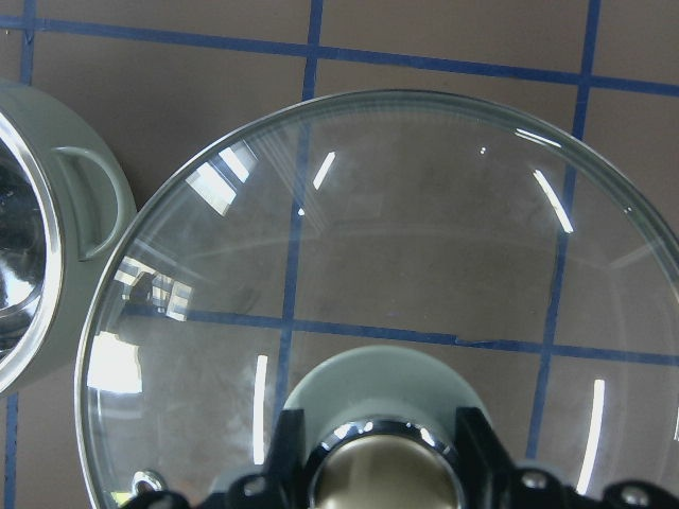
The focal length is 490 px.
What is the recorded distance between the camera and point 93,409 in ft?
0.675

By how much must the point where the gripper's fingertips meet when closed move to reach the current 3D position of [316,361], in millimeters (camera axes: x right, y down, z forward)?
(-35, 30, 242)

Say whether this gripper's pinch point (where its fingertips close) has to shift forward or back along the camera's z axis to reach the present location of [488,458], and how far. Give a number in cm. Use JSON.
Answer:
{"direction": "back", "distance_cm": 3.7}

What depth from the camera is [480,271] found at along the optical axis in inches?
16.63

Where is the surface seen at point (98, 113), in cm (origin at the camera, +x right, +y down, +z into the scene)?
(-21.2, -11.8, 41.9)

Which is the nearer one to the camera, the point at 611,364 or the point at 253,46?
the point at 611,364

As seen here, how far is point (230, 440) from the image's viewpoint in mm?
247

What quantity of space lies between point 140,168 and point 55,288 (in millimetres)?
156

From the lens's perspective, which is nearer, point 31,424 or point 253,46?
point 253,46

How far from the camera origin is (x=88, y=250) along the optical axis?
31.4cm

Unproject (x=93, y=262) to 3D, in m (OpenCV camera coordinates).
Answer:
(-0.165, 0.007, 0.321)

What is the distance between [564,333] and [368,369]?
320mm

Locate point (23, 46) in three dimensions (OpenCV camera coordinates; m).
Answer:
(-0.274, -0.175, 0.413)

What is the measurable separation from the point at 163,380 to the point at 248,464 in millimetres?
65

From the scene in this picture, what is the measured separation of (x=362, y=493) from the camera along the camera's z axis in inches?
5.11

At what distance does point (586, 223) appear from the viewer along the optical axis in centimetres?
23.8

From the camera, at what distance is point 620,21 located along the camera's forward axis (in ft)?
1.356

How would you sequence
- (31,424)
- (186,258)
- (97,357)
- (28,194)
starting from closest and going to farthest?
1. (97,357)
2. (186,258)
3. (28,194)
4. (31,424)

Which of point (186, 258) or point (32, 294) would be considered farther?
point (32, 294)

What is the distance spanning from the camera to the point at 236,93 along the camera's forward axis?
41.8 cm

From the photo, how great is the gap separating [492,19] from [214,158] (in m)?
0.314

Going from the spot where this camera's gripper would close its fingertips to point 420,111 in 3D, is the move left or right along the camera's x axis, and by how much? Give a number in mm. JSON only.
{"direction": "right", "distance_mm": 21}

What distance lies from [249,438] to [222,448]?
0.061 feet

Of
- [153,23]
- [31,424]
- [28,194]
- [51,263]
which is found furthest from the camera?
[31,424]

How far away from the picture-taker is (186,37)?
414mm

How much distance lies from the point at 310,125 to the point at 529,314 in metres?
0.308

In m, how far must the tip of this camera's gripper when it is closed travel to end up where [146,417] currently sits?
0.119
